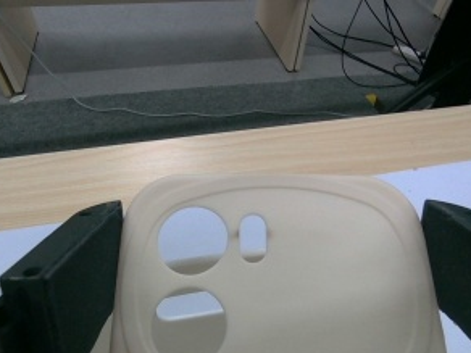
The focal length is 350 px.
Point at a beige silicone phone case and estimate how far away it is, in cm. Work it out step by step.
Pixel: (313, 311)
Opposite edges: (118, 281), (431, 281)
Size in the image = 431 - 118 = 313 px
True size ≈ 7.9 cm
Depth = focal length · true size / size in the image = 350 · 7.9 / 313 = 8.8 cm
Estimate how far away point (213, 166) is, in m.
0.324
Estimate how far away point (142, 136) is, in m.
1.316
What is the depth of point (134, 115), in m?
1.392
